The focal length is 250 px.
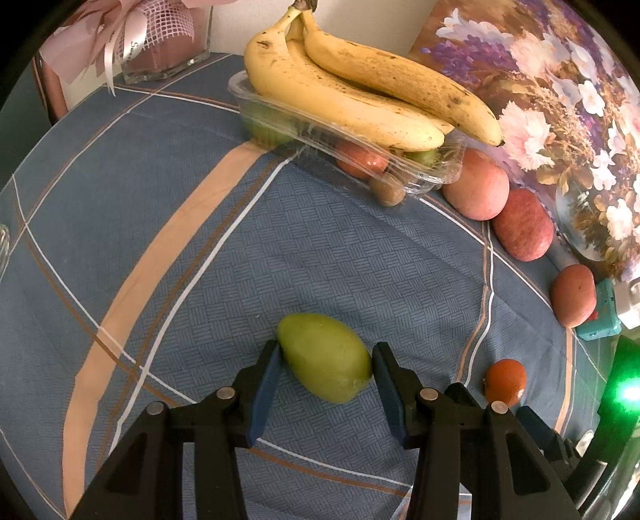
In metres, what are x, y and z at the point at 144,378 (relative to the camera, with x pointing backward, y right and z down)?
(-0.106, -0.103, 0.056)

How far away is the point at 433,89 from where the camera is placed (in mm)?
125

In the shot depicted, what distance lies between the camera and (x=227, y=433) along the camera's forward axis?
0.057 metres

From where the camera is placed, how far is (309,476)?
0.109 meters

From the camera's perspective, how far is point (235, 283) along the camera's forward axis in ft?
0.456

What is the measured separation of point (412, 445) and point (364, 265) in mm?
118

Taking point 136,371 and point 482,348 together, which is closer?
point 136,371

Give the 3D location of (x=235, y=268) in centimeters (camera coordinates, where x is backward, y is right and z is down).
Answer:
(-14.2, -5.3, -0.7)

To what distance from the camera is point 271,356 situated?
9.8 cm

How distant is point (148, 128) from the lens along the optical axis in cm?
16.7

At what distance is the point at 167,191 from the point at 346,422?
0.653ft

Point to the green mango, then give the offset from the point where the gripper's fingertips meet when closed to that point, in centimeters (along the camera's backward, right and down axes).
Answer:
[324, 357], offset (2.8, 0.1, -0.2)

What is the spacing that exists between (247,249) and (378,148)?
0.103 meters

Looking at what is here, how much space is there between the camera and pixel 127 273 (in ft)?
0.403

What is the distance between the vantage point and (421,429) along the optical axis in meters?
0.061

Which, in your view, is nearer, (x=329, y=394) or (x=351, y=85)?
(x=329, y=394)

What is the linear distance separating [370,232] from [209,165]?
5.32 inches

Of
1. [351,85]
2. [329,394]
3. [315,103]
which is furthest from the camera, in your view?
[351,85]

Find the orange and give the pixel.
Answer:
(505, 380)
